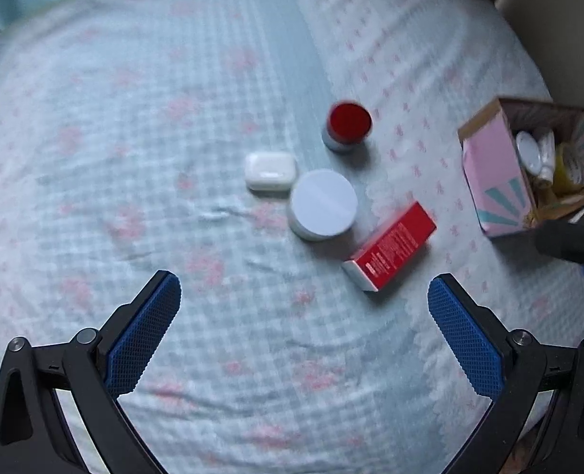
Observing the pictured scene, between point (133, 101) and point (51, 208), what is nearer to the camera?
point (51, 208)

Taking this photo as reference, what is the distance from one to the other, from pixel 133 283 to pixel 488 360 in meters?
0.319

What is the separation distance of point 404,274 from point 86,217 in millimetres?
381

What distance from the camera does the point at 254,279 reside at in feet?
1.010

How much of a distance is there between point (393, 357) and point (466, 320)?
0.865 ft

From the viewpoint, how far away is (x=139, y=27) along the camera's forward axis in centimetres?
33.2

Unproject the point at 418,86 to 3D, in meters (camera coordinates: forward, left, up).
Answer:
(0.374, -0.192, 0.223)

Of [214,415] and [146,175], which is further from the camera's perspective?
[146,175]

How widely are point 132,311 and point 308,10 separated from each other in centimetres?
49.0

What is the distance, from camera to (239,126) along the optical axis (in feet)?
1.087

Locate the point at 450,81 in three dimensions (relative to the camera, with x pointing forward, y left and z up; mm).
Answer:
(384, -262, 247)

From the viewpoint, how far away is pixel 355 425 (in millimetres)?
288

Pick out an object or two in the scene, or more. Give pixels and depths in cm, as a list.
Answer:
- cardboard box [492,171]: 31.3 cm
- red box [391,246]: 29.4 cm
- red-lidded jar [348,125]: 31.2 cm
- white round jar [323,204]: 29.1 cm
- small white case [270,170]: 31.3 cm

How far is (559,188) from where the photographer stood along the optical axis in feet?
1.193

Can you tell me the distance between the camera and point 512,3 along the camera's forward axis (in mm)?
500

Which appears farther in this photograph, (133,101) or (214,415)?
(133,101)

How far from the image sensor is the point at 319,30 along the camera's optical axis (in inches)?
14.52

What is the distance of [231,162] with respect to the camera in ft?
1.064
